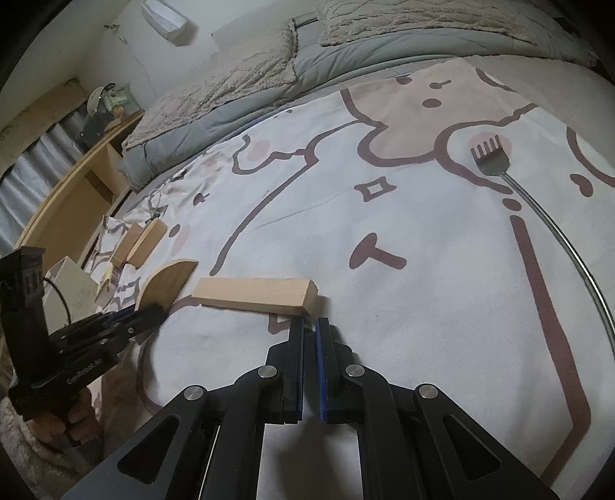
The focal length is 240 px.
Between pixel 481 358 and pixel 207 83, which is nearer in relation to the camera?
pixel 481 358

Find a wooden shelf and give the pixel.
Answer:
(69, 184)

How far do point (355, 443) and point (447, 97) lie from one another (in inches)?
13.27

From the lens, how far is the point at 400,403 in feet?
0.209

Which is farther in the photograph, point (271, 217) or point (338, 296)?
point (271, 217)

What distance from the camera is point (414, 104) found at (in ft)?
0.715

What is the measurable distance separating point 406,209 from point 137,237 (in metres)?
0.422

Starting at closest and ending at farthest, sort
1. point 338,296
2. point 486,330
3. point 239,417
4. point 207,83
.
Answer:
point 239,417
point 486,330
point 338,296
point 207,83

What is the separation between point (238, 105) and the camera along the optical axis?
1.798ft

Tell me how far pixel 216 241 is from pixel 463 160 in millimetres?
223

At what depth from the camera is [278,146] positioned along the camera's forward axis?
0.274 m

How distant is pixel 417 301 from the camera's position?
0.102m

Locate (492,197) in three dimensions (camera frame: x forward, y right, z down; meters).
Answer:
(0.110, 0.112, -0.042)

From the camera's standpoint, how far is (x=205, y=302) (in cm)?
15.8

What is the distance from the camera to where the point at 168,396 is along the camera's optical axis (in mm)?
127

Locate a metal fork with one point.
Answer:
(489, 159)

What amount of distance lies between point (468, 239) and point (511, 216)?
3.5 centimetres

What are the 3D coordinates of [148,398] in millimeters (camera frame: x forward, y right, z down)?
(131, -125, 103)

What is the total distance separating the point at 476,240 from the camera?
10.2cm
